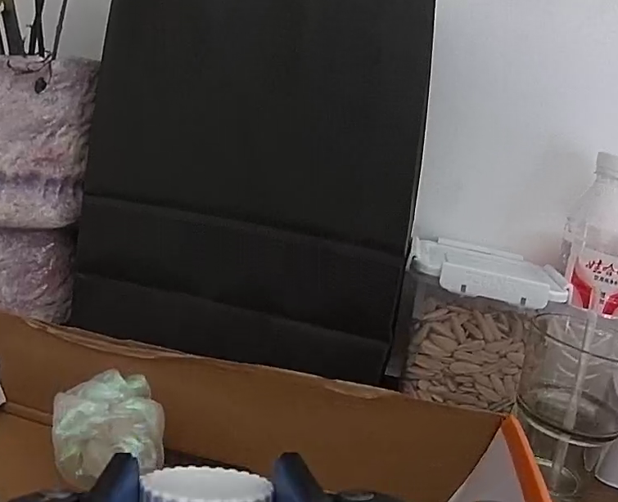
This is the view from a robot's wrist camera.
Prompt: Out of the spot at pixel (x=453, y=49) and the box located at (x=288, y=405), which one is the farther away?
Response: the spot at pixel (x=453, y=49)

Prompt: Out of the spot at pixel (x=135, y=8) and the spot at pixel (x=335, y=486), which one is the farther away?
Response: the spot at pixel (x=135, y=8)

Prompt: Out of the green-white crumpled wad located at (x=108, y=425) and the spot at pixel (x=467, y=31), which one is the farther away?
Response: the spot at pixel (x=467, y=31)

Prompt: Out of the spot at pixel (x=440, y=189) and the spot at pixel (x=160, y=65), which one is the farther away?
Response: the spot at pixel (x=440, y=189)

Prompt: Estimate the real-world distance between the spot at pixel (x=335, y=486) and the green-white crumpled wad located at (x=108, y=425). I need it in centimetres. No need to be exact.
Response: 13cm

Prompt: Depth to the spot at pixel (x=615, y=94), please. I need it in centimetres. No need to be exact.
Response: 47cm

